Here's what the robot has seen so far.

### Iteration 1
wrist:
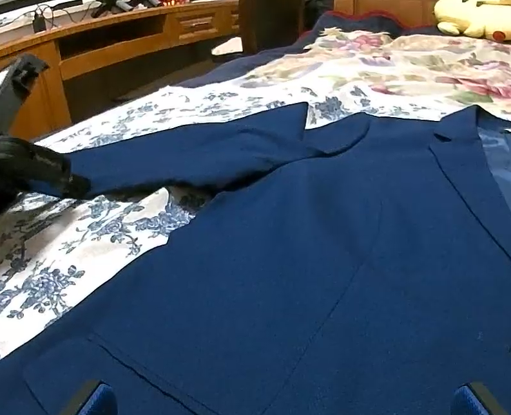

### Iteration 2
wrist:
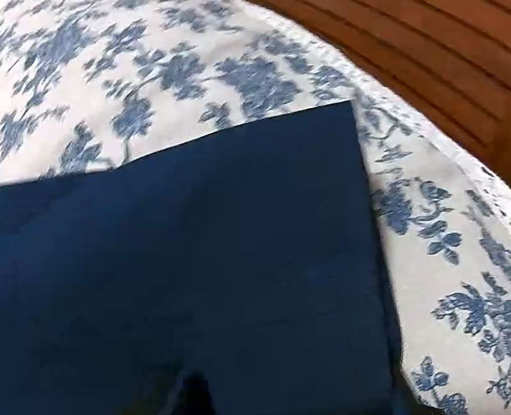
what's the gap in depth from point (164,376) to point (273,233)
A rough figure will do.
about 5 centimetres

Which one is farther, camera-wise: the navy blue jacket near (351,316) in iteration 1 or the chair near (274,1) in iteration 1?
the chair

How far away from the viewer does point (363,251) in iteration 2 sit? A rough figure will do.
about 13 centimetres

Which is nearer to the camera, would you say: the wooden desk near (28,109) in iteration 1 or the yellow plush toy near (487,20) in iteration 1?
the wooden desk

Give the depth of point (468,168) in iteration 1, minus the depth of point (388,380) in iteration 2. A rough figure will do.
21 centimetres

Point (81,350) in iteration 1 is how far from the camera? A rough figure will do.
about 17 centimetres

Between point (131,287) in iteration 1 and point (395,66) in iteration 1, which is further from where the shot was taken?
point (395,66) in iteration 1

